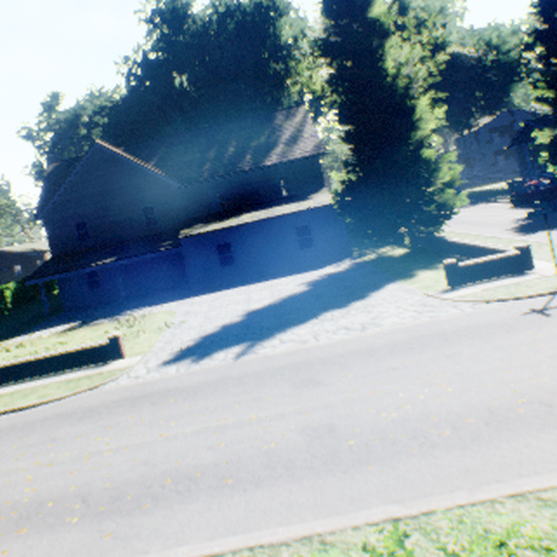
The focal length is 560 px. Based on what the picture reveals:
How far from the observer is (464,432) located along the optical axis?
9.61m

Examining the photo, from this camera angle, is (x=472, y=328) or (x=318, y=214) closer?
(x=472, y=328)

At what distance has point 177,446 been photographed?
11.3 meters

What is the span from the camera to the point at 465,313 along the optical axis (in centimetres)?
1652

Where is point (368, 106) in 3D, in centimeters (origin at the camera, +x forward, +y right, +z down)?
(2826, 459, -892)

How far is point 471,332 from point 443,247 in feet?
44.9

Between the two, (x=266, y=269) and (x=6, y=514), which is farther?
(x=266, y=269)

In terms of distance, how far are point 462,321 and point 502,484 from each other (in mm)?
8149

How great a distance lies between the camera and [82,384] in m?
17.2

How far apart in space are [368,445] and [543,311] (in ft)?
25.5

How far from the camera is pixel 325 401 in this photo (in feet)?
39.7

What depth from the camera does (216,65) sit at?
2023 inches

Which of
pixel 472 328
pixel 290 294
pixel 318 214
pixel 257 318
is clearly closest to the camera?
pixel 472 328

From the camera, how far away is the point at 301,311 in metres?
21.7

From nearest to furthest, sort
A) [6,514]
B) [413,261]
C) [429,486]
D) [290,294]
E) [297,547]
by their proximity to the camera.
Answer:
[297,547]
[429,486]
[6,514]
[290,294]
[413,261]

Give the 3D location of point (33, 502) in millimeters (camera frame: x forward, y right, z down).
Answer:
(10153, -4426, 3974)

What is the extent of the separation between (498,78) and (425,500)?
7246 centimetres

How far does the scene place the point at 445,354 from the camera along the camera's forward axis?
13.4m

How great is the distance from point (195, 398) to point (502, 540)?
1047 centimetres

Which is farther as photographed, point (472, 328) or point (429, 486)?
point (472, 328)

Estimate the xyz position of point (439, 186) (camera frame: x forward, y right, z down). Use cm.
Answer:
(2828, 800, -473)

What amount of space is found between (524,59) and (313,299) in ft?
180

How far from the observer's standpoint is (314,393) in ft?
41.7
